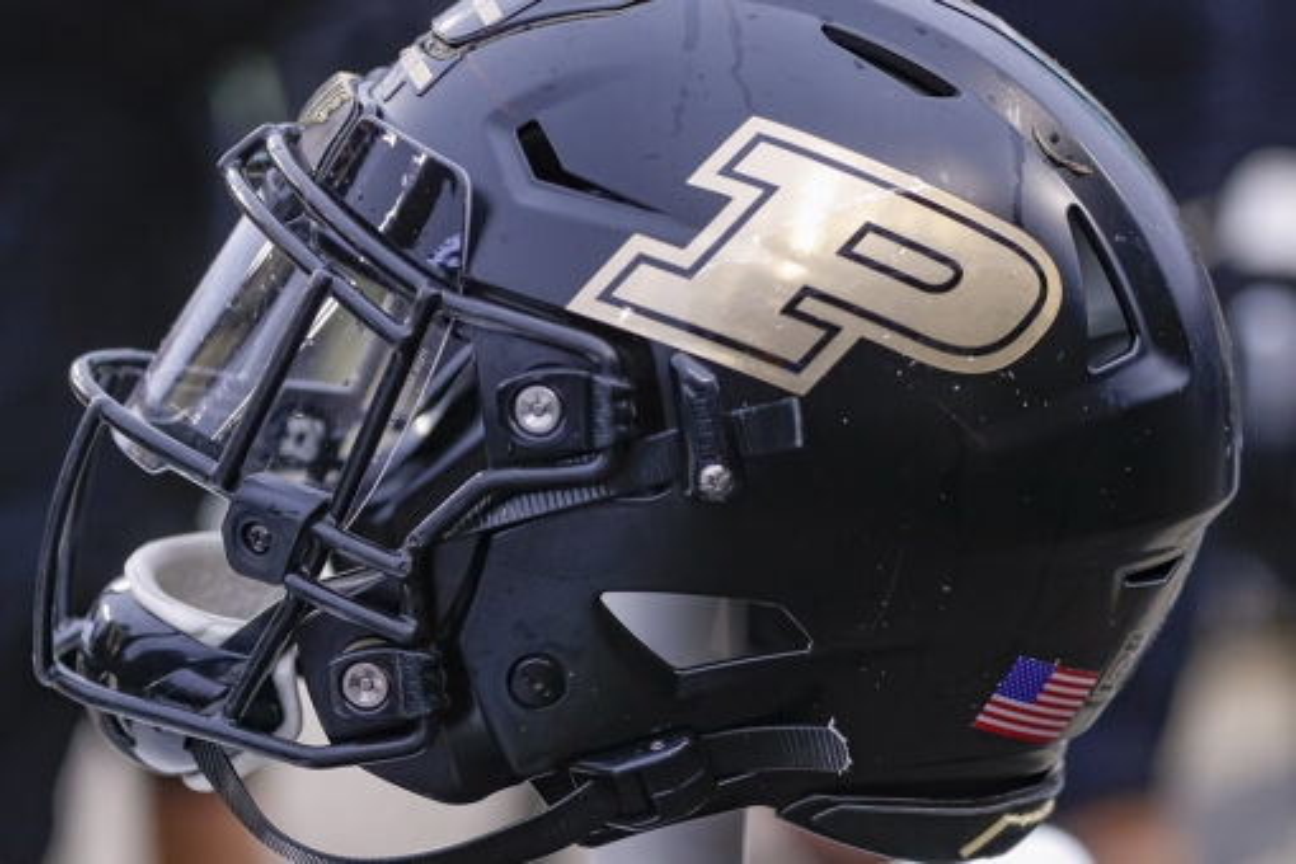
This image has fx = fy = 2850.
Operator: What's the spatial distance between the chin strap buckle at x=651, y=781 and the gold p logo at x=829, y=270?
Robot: About 5.9 inches, straight-line.
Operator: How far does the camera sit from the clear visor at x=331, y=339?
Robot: I'd say 32.3 inches.
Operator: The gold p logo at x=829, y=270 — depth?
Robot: 30.4 inches.
